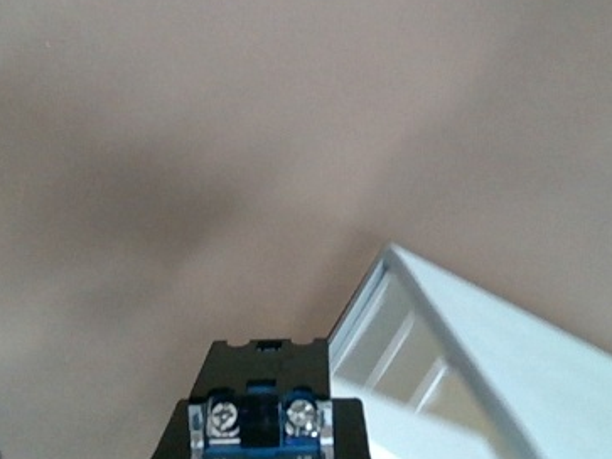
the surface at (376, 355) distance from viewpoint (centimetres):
44.0
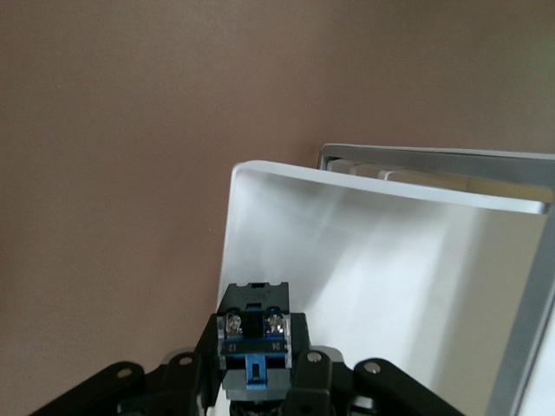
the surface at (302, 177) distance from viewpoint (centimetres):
13.7
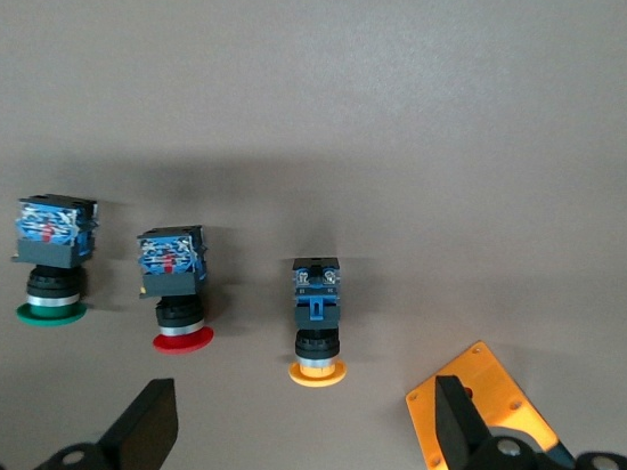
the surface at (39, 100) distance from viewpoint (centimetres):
27.9
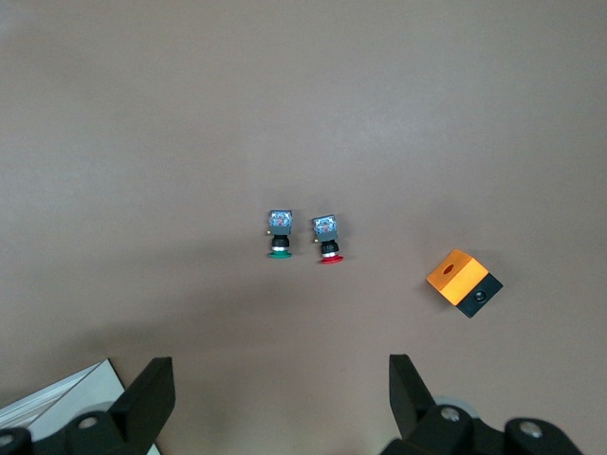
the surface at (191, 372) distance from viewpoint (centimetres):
66.6
